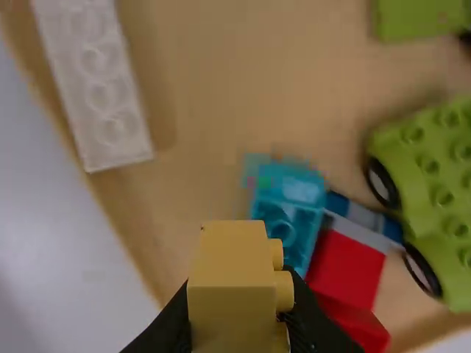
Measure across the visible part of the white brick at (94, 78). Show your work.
Actual size ≈ 3.5 cm
Opposite edges: (57, 89), (130, 68)
Apparent size = √((130 - 57)² + (89 - 68)²) = 76 px
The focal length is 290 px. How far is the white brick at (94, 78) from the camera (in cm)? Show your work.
Depth = focal length · actual size / apparent size = 290 · 3.5 / 76 = 13.4 cm
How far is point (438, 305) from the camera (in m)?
0.170
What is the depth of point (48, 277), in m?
0.158
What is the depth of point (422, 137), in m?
0.130
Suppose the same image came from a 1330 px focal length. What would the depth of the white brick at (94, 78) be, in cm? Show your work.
Depth = focal length · actual size / apparent size = 1330 · 3.5 / 76 = 61.2 cm
